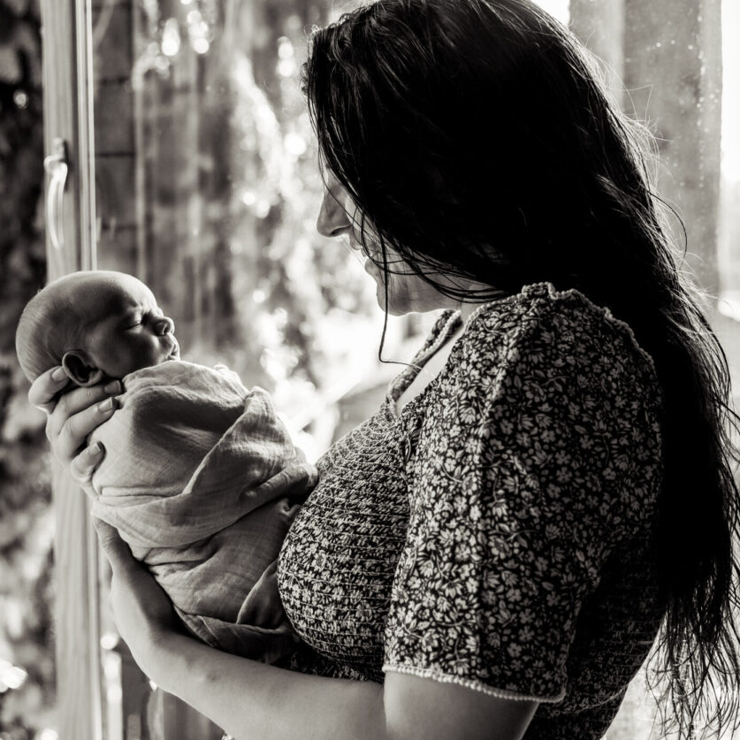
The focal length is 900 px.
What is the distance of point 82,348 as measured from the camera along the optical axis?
110 centimetres

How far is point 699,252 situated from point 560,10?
1.39 ft

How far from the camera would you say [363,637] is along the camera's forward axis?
30.2 inches

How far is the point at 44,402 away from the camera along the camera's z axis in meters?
1.11

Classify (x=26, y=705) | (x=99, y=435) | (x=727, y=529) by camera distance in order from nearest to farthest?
(x=727, y=529)
(x=99, y=435)
(x=26, y=705)

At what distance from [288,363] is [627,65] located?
0.80 meters

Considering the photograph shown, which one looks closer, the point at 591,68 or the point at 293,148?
the point at 591,68

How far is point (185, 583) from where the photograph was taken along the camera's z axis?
98cm

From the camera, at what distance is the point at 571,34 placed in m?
0.86

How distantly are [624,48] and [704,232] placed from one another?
0.98 feet

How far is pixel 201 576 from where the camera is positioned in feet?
3.20

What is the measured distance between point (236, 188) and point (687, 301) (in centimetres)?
105

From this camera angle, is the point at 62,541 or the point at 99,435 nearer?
the point at 99,435

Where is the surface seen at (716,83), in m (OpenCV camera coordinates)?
(0.49, -0.41, 1.29)

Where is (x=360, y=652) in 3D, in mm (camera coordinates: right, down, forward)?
(-9, 248, 780)

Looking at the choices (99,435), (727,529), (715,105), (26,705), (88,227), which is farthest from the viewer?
(26,705)

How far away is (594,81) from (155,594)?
0.70 m

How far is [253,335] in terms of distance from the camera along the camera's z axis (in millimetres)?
1727

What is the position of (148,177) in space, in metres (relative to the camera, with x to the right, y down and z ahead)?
(-0.42, -0.36, 1.69)

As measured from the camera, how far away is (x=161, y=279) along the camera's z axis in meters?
1.71

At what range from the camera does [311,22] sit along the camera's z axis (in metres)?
1.63

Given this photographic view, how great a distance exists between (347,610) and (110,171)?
3.89 feet
